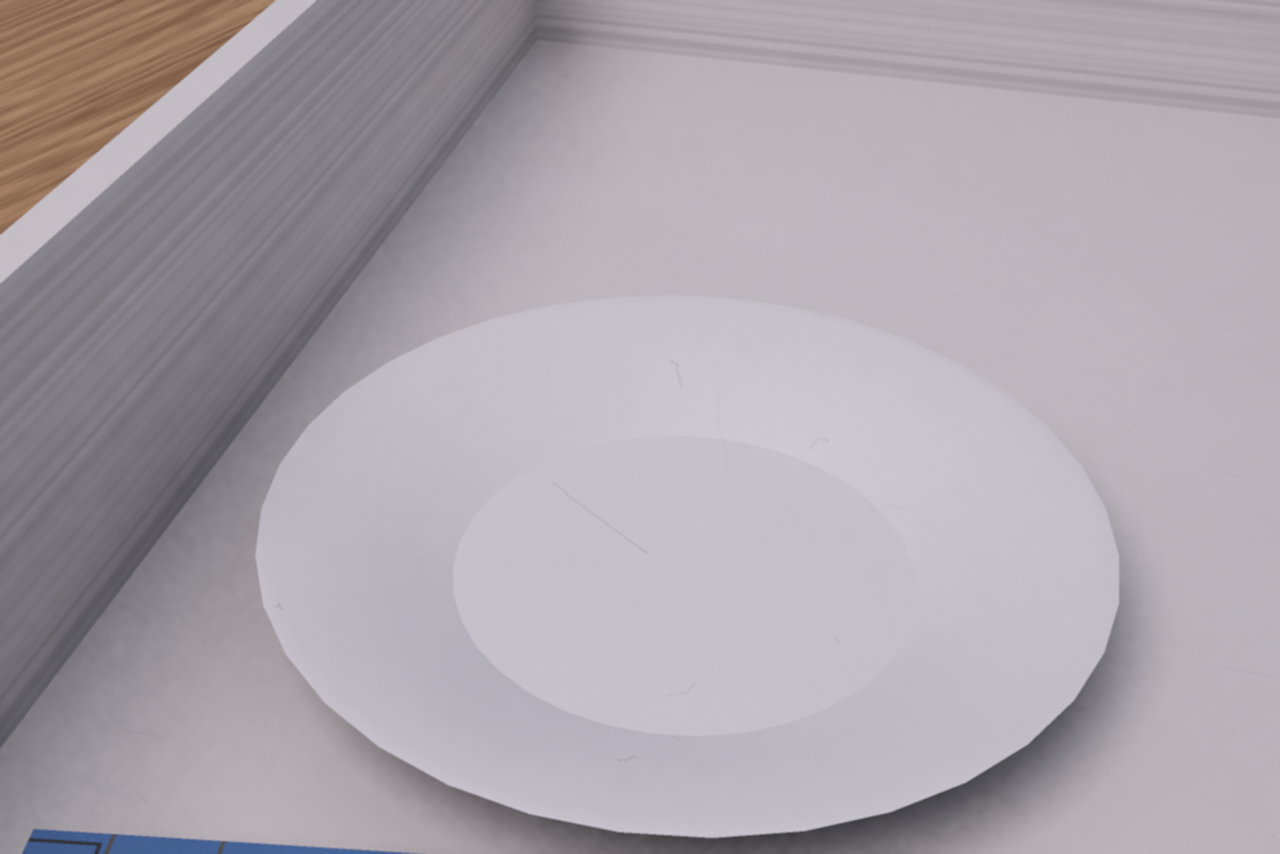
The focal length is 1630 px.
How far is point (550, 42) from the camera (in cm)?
52.0
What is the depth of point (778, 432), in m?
0.334
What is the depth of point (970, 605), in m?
0.286
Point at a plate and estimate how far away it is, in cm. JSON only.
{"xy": [687, 566], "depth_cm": 30.1}
